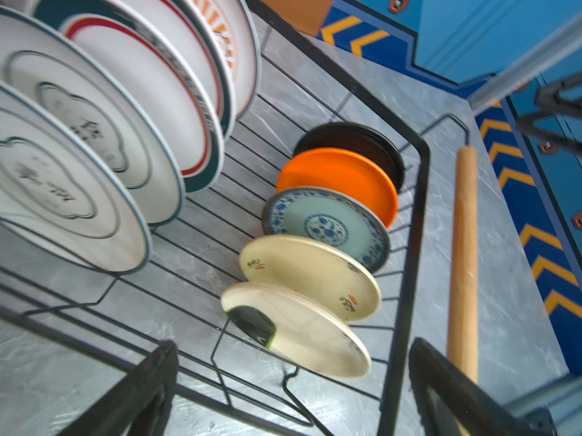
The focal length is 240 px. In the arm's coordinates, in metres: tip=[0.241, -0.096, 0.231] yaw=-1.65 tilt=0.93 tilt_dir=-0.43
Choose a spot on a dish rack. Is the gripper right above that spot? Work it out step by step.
Dish rack: pixel (35, 305)
Where the gripper would land: (211, 332)
Offset right in the picture ≈ -0.162 m
Offset up in the picture ≈ 0.025 m
Picture right, in the arm's axes = (cos(yaw), sin(yaw)) = (cos(-1.65), sin(-1.65)) = (-0.079, -0.997)
Picture up, in the arm's axes = (-sin(yaw), cos(yaw)) = (0.997, -0.079)
Move = offset right × picture right + offset up × picture up = -0.162 × (-0.079, -0.997) + 0.025 × (0.997, -0.079) = (0.038, 0.160) m
Target = tip + move = (0.241, -0.096) + (0.038, 0.160) = (0.279, 0.064) m
Length of the move = √(0.038² + 0.160²) = 0.164 m
Lined up (within 0.02 m)? 0.164 ≥ 0.02, so no
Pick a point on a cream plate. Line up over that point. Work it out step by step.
Cream plate: pixel (294, 262)
Where the gripper would land: (211, 332)
Offset right in the picture ≈ 0.064 m
Offset up in the picture ≈ 0.064 m
Picture right, in the arm's axes = (cos(yaw), sin(yaw)) = (cos(-1.65), sin(-1.65)) = (-0.079, -0.997)
Picture up, in the arm's axes = (-sin(yaw), cos(yaw)) = (0.997, -0.079)
Move = offset right × picture right + offset up × picture up = 0.064 × (-0.079, -0.997) + 0.064 × (0.997, -0.079) = (0.059, -0.069) m
Target = tip + move = (0.241, -0.096) + (0.059, -0.069) = (0.300, -0.165) m
Length of the move = √(0.059² + (-0.069)²) = 0.091 m
Lined up already (within 0.02 m)? 0.091 ≥ 0.02, so no
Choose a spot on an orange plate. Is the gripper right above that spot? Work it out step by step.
Orange plate: pixel (338, 170)
Where the gripper would land: (211, 332)
Offset right in the picture ≈ 0.102 m
Offset up in the picture ≈ 0.158 m
Picture right, in the arm's axes = (cos(yaw), sin(yaw)) = (cos(-1.65), sin(-1.65)) = (-0.079, -0.997)
Picture up, in the arm's axes = (-sin(yaw), cos(yaw)) = (0.997, -0.079)
Move = offset right × picture right + offset up × picture up = 0.102 × (-0.079, -0.997) + 0.158 × (0.997, -0.079) = (0.149, -0.114) m
Target = tip + move = (0.241, -0.096) + (0.149, -0.114) = (0.390, -0.210) m
Length of the move = √(0.149² + (-0.114)²) = 0.188 m
Lined up (within 0.02 m)? 0.188 ≥ 0.02, so no
